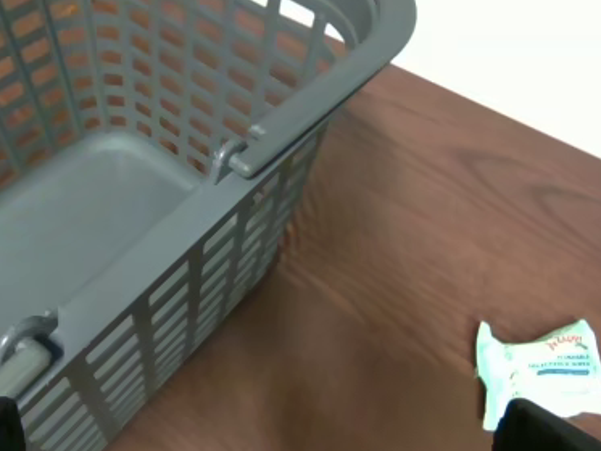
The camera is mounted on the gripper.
Prompt: gripper to the packet at (547, 371): go left or go right?
Response: right

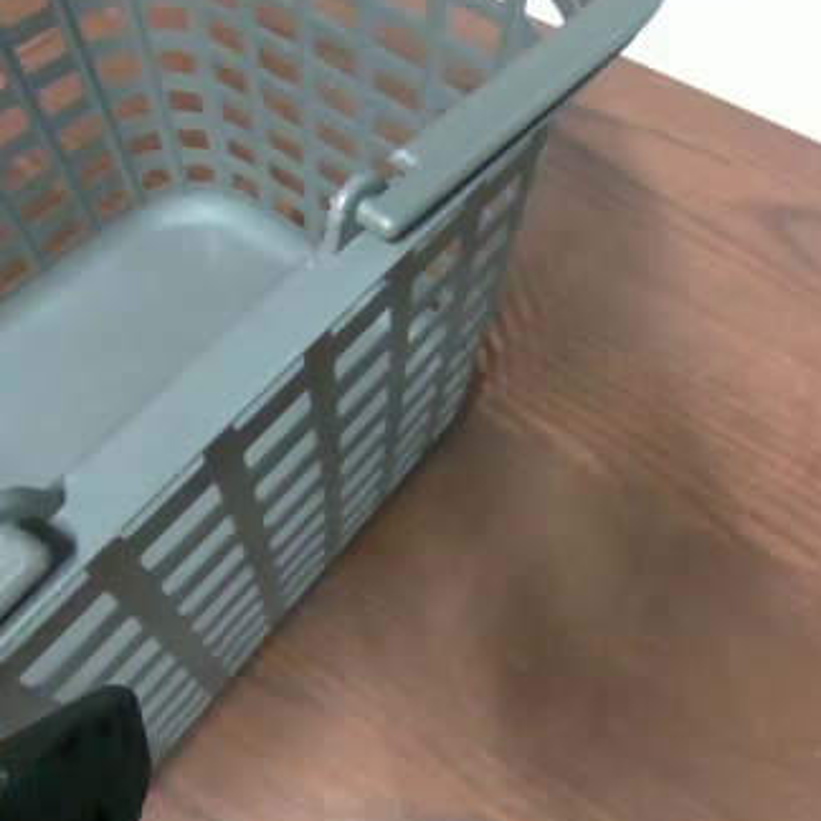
Prompt: gripper to the large grey slatted basket at (36, 523): go left or go right?
Response: left

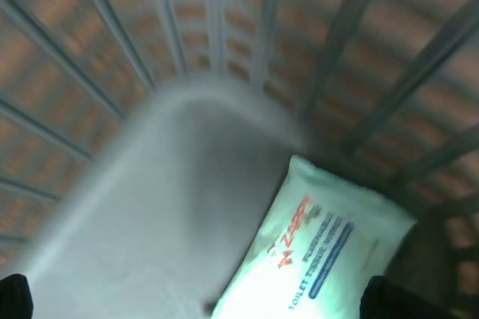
Prompt: gripper to the pale green wipes packet at (332, 231): go left or go right?
Response: right

